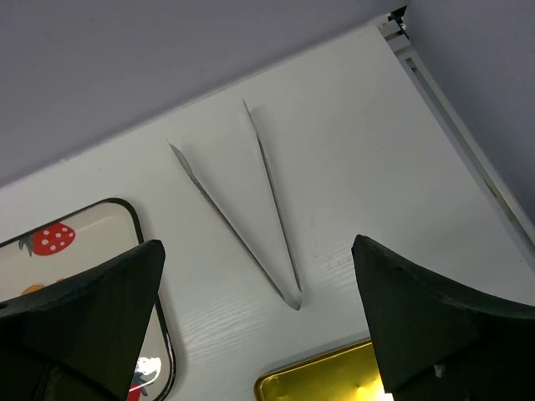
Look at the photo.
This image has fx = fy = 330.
If the robot turned its wrist camera as little as possible so that the strawberry-printed tray located at column 73, row 244 just slipped out of view, would it turn left or right?
Right
If the camera panned left, would the strawberry-printed tray located at column 73, row 244's distance from the centre of the view grow?
No
